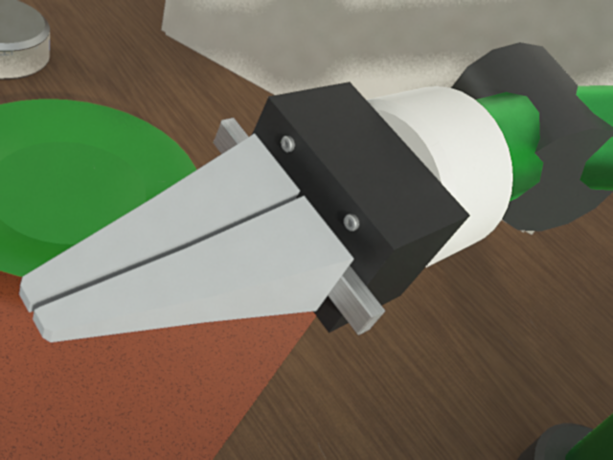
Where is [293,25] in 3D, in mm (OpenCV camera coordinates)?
(-12, -190, 601)

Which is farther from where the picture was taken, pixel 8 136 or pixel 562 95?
pixel 8 136

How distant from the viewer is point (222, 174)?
0.645 feet

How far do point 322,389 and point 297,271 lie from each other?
0.25m

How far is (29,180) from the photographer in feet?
1.53

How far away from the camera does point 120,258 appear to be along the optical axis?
171mm

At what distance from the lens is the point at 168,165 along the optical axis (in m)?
0.51

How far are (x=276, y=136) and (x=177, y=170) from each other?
1.023 feet

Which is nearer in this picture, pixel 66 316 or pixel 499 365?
pixel 66 316

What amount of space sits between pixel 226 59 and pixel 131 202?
0.774 ft

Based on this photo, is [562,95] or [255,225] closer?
[255,225]

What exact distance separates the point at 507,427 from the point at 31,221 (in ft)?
1.16

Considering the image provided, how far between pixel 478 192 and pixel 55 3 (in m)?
0.57

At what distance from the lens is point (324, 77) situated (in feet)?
2.02

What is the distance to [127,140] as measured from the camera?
1.706 ft

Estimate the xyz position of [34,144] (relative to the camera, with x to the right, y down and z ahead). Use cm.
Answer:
(-20.8, -6.6, 49.5)

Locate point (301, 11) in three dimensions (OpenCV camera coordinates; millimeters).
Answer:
(-5, -199, 589)

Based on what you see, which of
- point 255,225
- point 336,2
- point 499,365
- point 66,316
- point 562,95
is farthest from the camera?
point 336,2

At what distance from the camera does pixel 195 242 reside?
0.18m

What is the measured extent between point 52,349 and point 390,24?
0.38m

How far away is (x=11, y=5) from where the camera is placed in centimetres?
56.5

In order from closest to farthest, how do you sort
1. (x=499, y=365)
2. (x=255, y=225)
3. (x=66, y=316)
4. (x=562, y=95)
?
(x=66, y=316)
(x=255, y=225)
(x=562, y=95)
(x=499, y=365)

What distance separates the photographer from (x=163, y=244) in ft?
0.58
